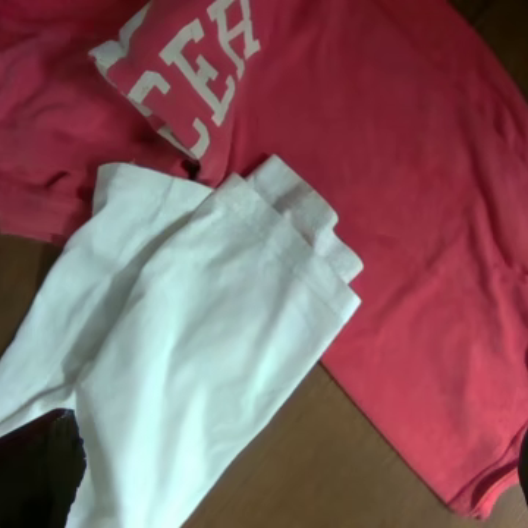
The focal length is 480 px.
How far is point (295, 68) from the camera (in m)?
0.325
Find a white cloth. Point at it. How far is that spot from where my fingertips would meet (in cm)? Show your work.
Where the fingertips would meet: pixel (299, 437), depth ~ 9.5 cm
White cloth: pixel (195, 305), depth ~ 30.3 cm
Ahead = object depth - fingertip depth = 30.3 - 9.5 = 20.8 cm
Right of the fingertips ~ -6.7 cm
Down from the fingertips ~ -0.7 cm
Distance = sqrt(ahead**2 + right**2 + down**2) = sqrt(20.8**2 + (-6.7)**2 + (-0.7)**2) = 21.9 cm
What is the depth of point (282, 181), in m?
0.319
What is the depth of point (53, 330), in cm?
30.9
